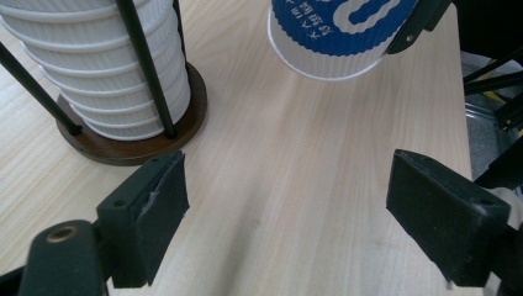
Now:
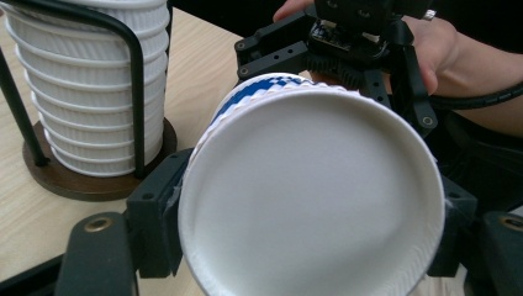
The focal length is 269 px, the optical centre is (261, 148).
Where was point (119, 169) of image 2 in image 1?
[148, 131]
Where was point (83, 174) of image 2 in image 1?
[115, 139]
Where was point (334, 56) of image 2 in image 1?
out of view
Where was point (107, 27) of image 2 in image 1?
out of view
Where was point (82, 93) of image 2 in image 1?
[79, 55]
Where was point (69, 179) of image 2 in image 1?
[103, 146]
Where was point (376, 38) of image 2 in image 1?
out of view
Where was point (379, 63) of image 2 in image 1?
out of view
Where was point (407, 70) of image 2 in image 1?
out of view
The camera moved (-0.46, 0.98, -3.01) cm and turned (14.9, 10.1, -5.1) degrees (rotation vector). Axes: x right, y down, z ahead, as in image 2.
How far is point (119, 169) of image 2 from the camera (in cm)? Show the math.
Same point in image 1: (148, 131)
Lens distortion: small
Without the rotation = (148, 131) rotated by (-14.9, -10.1, 5.1) degrees = (84, 190)
Disparity in x = 84 - 119 = -35 px
Pixels from centre = 84 - 261 = -177 px
Depth = (focal length · move right - pixels from centre · move ahead) / disparity = (269 · (-0.46) - (-177) · (-3.01)) / (-35) = (-123.74 - 532.77) / (-35) = -656.51 / (-35) = 18.8 cm
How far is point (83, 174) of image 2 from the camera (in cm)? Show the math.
Same point in image 1: (115, 139)
Lens distortion: small
Without the rotation = (115, 139) rotated by (-14.9, -10.1, 5.1) degrees = (41, 196)
Disparity in x = 41 - 83 = -42 px
Pixels from centre = 41 - 261 = -220 px
Depth = (focal length · move right - pixels from centre · move ahead) / disparity = (269 · (-0.46) - (-220) · (-3.01)) / (-42) = (-123.74 - 662.2) / (-42) = -785.94 / (-42) = 18.7 cm
